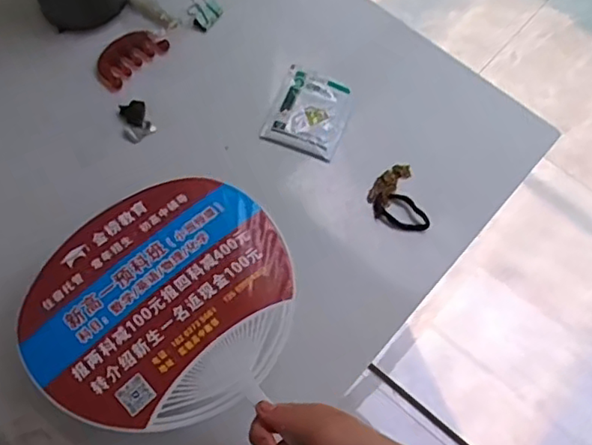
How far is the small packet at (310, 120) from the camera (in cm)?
61.4
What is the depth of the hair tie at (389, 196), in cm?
58.8
